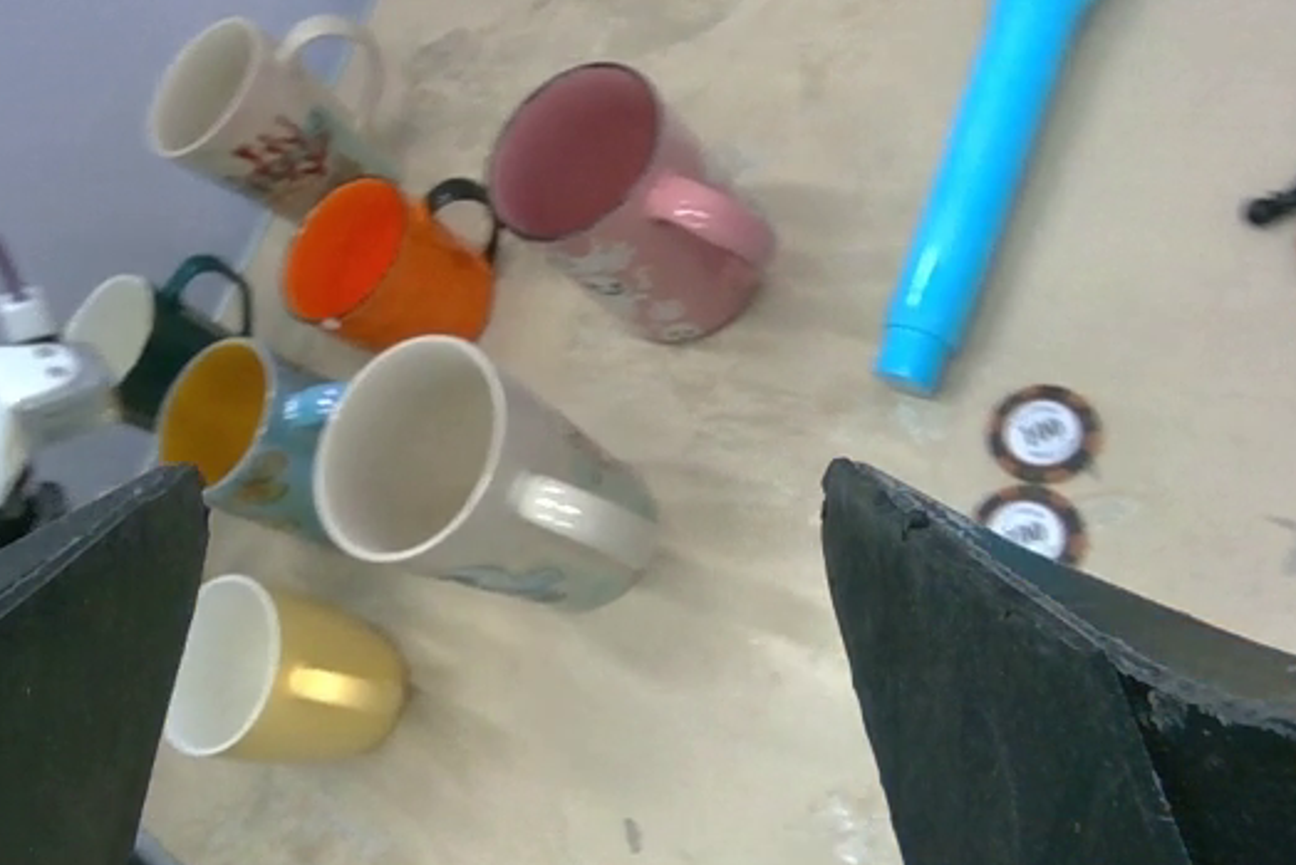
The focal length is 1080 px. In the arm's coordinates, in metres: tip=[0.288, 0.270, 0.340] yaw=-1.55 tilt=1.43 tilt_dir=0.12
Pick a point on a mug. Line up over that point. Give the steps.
Mug: pixel (600, 187)
Spot straight below the gripper: (1041, 854)
Error right in the image ≈ -0.084 m
Error up in the image ≈ 0.250 m
Image right, in the arm's axes = (cos(yaw), sin(yaw)) = (cos(-1.55), sin(-1.55)) = (0.021, -1.000)
Image up, in the arm's axes = (-sin(yaw), cos(yaw)) = (1.000, 0.021)
Move = error right * image right + error up * image up = -0.084 * (0.021, -1.000) + 0.250 * (1.000, 0.021) = (0.248, 0.089) m
New position = tip + move = (0.288, 0.270) + (0.248, 0.089) = (0.536, 0.359) m
Distance to move = sqrt(0.248^2 + 0.089^2) = 0.263 m
Already lined up (within 0.02 m)? 0.263 >= 0.02, so no
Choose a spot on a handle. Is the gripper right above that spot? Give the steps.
Handle: pixel (690, 204)
Spot straight below the gripper: (1041, 854)
Error right in the image ≈ -0.045 m
Error up in the image ≈ 0.223 m
Image right, in the arm's axes = (cos(yaw), sin(yaw)) = (cos(-1.55), sin(-1.55)) = (0.021, -1.000)
Image up, in the arm's axes = (-sin(yaw), cos(yaw)) = (1.000, 0.021)
Move = error right * image right + error up * image up = -0.045 * (0.021, -1.000) + 0.223 * (1.000, 0.021) = (0.222, 0.050) m
New position = tip + move = (0.288, 0.270) + (0.222, 0.050) = (0.510, 0.320) m
Distance to move = sqrt(0.222^2 + 0.050^2) = 0.228 m
Lined up (within 0.02 m)? 0.228 >= 0.02, so no
